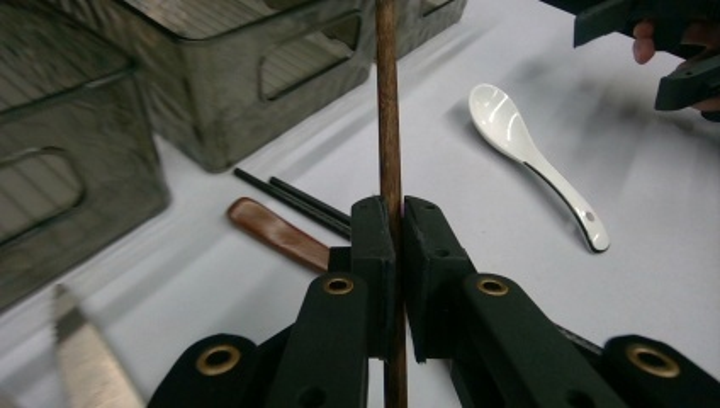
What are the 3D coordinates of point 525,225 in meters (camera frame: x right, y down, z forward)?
(0.099, 0.013, 0.221)

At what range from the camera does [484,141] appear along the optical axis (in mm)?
263

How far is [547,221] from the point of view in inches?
8.88

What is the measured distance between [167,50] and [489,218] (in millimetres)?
185

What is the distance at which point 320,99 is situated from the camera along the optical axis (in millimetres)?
241

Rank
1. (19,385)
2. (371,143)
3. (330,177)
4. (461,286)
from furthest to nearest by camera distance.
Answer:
(371,143) > (330,177) > (19,385) > (461,286)

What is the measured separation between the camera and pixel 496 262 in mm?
200

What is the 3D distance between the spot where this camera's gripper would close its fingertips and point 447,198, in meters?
0.118

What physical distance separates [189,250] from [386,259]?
13.0 cm

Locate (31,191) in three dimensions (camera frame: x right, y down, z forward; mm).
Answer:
(-155, -6, 172)

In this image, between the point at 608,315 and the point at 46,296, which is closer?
the point at 46,296

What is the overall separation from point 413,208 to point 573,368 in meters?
0.053

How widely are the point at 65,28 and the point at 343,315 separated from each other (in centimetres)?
16.9

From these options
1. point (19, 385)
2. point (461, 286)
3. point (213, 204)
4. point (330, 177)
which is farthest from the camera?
point (330, 177)

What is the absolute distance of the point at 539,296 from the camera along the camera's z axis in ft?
0.629

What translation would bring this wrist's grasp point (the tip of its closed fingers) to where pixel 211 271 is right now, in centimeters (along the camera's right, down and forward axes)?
(-7.7, 2.3, 5.4)

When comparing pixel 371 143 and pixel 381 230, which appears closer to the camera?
pixel 381 230

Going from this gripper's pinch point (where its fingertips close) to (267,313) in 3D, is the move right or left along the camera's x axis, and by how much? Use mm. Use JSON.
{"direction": "left", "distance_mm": 50}

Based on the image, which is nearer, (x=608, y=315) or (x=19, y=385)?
(x=19, y=385)

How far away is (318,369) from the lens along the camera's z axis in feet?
0.165

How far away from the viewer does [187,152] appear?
0.202m

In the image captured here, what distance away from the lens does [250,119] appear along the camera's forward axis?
19.5cm

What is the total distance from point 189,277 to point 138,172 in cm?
5.0

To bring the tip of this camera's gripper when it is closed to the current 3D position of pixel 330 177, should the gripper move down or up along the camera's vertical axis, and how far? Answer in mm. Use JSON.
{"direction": "up", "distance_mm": 23}

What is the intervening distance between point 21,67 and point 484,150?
0.292 meters

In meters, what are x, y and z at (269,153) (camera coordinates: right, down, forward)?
(-0.054, -0.029, 0.219)

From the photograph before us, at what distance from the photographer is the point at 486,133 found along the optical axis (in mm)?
250
